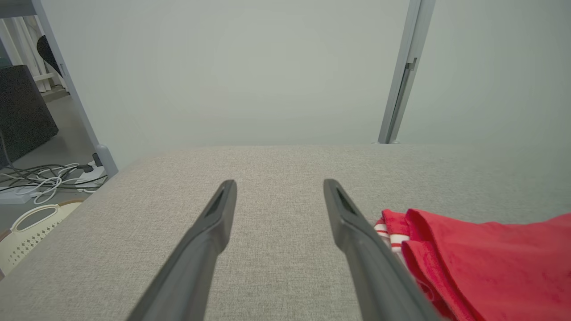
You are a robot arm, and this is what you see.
Please compute the straight-line distance between pixel (x=137, y=277) and pixel (x=226, y=55). I need it in cm. Roughly is fine. Format: JSON
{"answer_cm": 60}
Could you tell me how far apart pixel (x=373, y=149) and pixel (x=395, y=125) really are? I need it in cm. Roughly is fine. Format: JSON
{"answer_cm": 38}
How much further away from here is pixel (x=373, y=149) than pixel (x=277, y=204)? I need it in cm. Roughly is fine. Format: JSON
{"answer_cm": 15}
Is pixel (x=322, y=40) nearer the camera than pixel (x=395, y=125) is? Format: JSON
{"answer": true}
